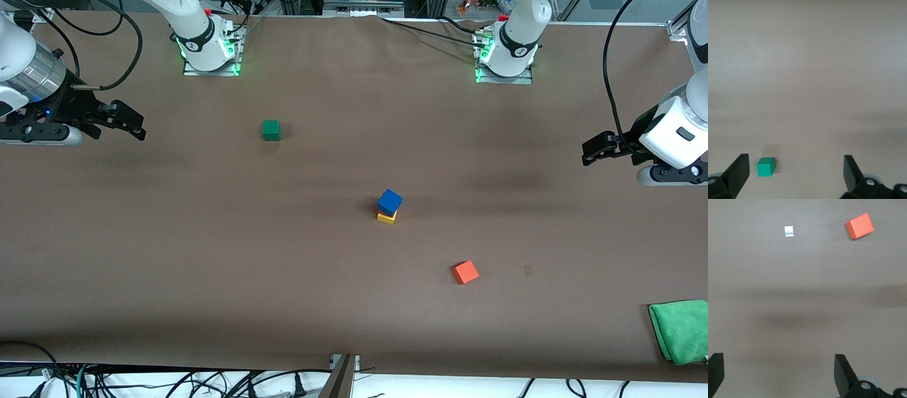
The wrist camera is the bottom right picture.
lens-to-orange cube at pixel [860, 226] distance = 48.2 cm
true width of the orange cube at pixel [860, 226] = 6.5 cm
